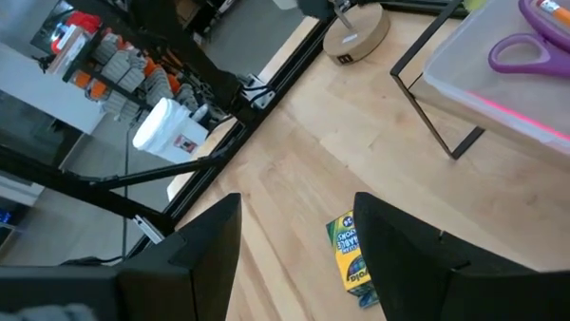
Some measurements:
[request] the move, not forward, that aims the claw at the orange pencil @ 549,7?
[A] 20.9 centimeters right, 7.8 centimeters down
[B] 20.9 centimeters right, 7.8 centimeters up
[C] 20.9 centimeters left, 7.8 centimeters down
[D] 20.9 centimeters left, 7.8 centimeters up
[reply] B
[request] Give the along-axis distance from the fingertip plane to the scissors @ 552,40.
[A] 27.9 centimeters
[B] 7.4 centimeters
[C] 14.4 centimeters
[D] 3.8 centimeters
[reply] C
[request] up or down in the cam view to aim at the scissors @ 552,40
[A] up
[B] down
[reply] A
[request] Left of the end effector or right of it, where's the scissors @ 552,40?
[A] right
[B] left
[reply] A
[request] How far ahead of the fingertips is the orange pencil @ 549,7, measured along the gripper's pointing direction?
[A] 16.6 centimeters
[B] 25.0 centimeters
[reply] A
